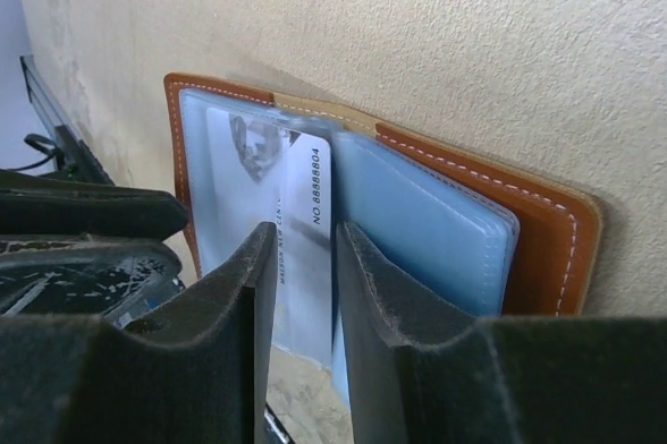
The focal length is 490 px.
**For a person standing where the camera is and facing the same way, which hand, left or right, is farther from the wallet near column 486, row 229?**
left

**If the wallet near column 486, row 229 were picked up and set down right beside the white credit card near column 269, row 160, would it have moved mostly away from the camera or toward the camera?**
away from the camera

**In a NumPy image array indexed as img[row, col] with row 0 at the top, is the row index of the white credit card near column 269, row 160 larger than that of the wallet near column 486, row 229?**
no

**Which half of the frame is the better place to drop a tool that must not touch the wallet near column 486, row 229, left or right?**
left

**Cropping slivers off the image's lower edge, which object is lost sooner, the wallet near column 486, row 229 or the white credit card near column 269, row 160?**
the wallet

